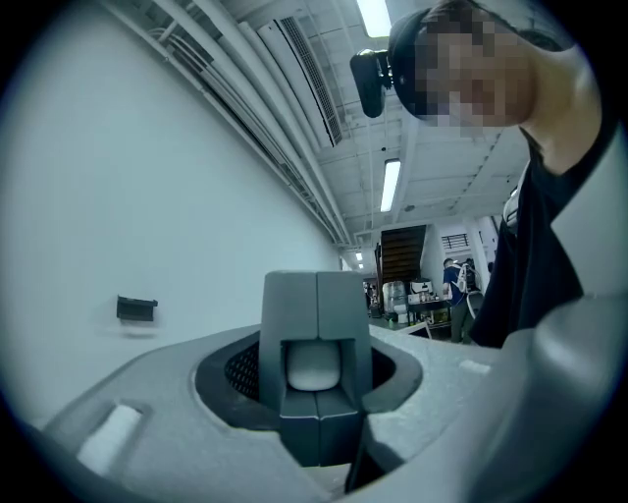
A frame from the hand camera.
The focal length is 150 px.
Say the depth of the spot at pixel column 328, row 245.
Its depth is about 3.61 metres.

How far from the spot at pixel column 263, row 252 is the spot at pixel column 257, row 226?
Looks like 0.25 metres.

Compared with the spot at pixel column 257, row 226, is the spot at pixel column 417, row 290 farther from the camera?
yes

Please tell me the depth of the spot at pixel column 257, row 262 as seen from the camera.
1.24 metres from the camera.

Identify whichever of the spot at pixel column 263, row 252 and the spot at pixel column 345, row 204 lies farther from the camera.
The spot at pixel column 345, row 204 lies farther out.

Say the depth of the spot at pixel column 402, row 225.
Looks like 3.23 metres.

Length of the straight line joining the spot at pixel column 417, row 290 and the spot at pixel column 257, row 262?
~3.99 metres

